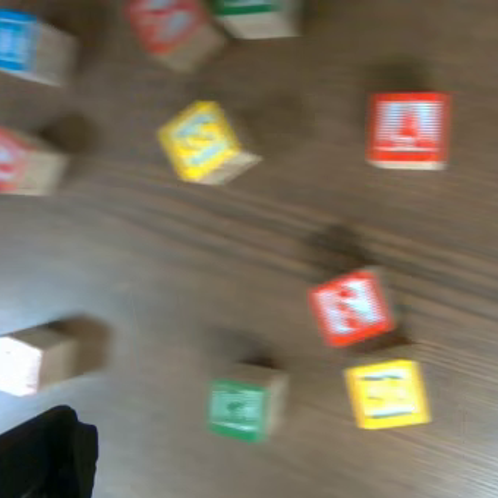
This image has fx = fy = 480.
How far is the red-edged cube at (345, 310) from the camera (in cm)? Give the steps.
True size ≈ 3.5 cm
Edges: (318, 320), (387, 297)
Size in the image = √((387 - 318)² + (320 - 297)²) = 73 px
Distance = focal length × true size / size in the image = 480 × 3.5 / 73 = 23.0 cm
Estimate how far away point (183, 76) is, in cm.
27.0
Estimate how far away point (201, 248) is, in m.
0.277
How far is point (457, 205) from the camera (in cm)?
23.9
